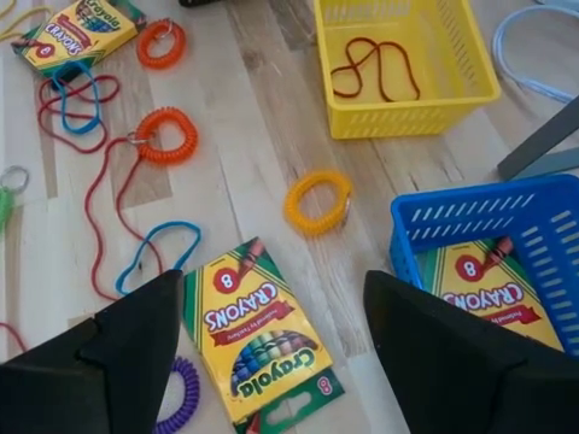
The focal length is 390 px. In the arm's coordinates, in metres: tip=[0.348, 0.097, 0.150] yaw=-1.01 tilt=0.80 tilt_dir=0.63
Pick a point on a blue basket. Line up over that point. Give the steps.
Blue basket: at (526, 242)
Going straight down, the gripper lands at: (271, 350)
Offset right in the picture ≈ 0.170 m
Offset up in the picture ≈ 0.064 m
Picture right, in the arm's axes = (cos(yaw), sin(yaw)) = (cos(-1.01), sin(-1.01)) = (0.532, -0.847)
Picture up, in the arm's axes = (-sin(yaw), cos(yaw)) = (0.847, 0.532)
Move = offset right × picture right + offset up × picture up = 0.170 × (0.532, -0.847) + 0.064 × (0.847, 0.532) = (0.145, -0.110) m
Target = tip + move = (0.348, 0.097) + (0.145, -0.110) = (0.493, -0.013) m
Length of the move = √(0.145² + (-0.110)²) = 0.182 m
Already lined up (within 0.02 m)? 0.182 ≥ 0.02, so no
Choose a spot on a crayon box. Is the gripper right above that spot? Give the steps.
Crayon box: at (255, 332)
Going straight down, the gripper lands at: (271, 350)
Offset right in the picture ≈ -0.011 m
Offset up in the picture ≈ 0.011 m
Picture right, in the arm's axes = (cos(yaw), sin(yaw)) = (cos(-1.01), sin(-1.01)) = (0.532, -0.847)
Picture up, in the arm's axes = (-sin(yaw), cos(yaw)) = (0.847, 0.532)
Move = offset right × picture right + offset up × picture up = -0.011 × (0.532, -0.847) + 0.011 × (0.847, 0.532) = (0.003, 0.015) m
Target = tip + move = (0.348, 0.097) + (0.003, 0.015) = (0.351, 0.112) m
Length of the move = √(0.003² + 0.015²) = 0.015 m
Lined up (within 0.02 m)? 0.015 < 0.02, so yes
